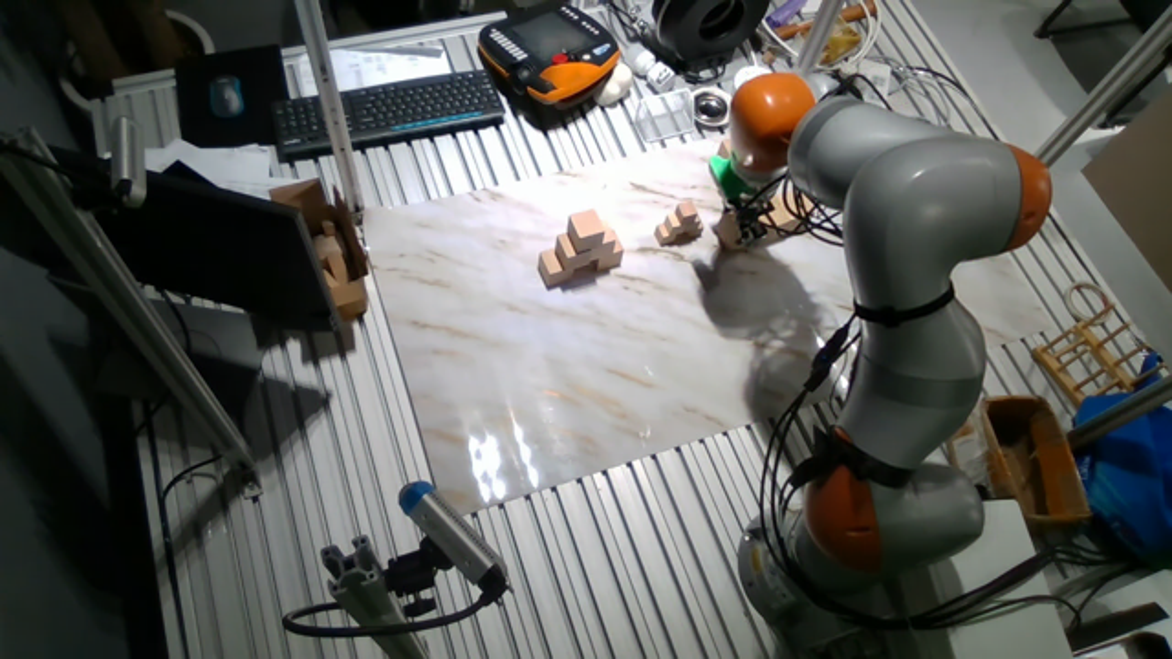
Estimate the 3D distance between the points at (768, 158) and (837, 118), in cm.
20.6
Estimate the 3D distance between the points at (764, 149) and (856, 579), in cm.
59.3
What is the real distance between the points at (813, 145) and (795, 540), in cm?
48.4
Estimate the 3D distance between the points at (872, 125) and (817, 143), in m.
0.07
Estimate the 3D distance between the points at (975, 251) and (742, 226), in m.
0.66
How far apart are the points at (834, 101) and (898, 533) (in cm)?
53.2
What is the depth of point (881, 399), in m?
0.93
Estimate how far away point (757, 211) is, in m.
1.43
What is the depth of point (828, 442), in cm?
98.8
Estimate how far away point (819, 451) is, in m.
1.00
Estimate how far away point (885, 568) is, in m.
0.97
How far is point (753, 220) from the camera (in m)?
1.46
